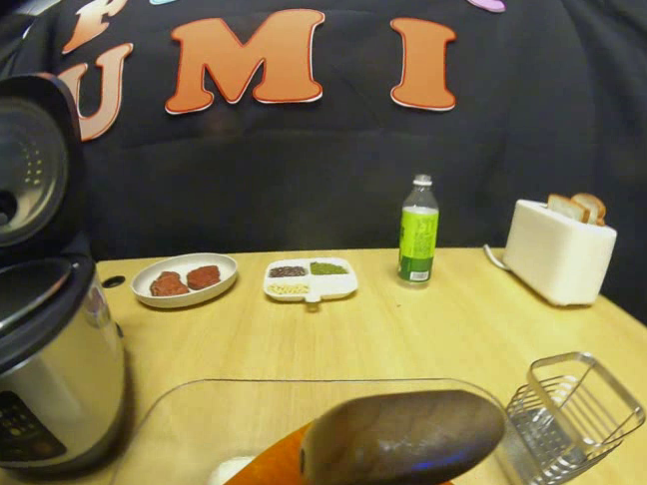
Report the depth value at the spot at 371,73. 64.8 cm
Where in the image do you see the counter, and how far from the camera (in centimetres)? 391,330, 40.3 cm
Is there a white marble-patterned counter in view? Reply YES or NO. NO
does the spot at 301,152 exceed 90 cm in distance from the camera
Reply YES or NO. NO
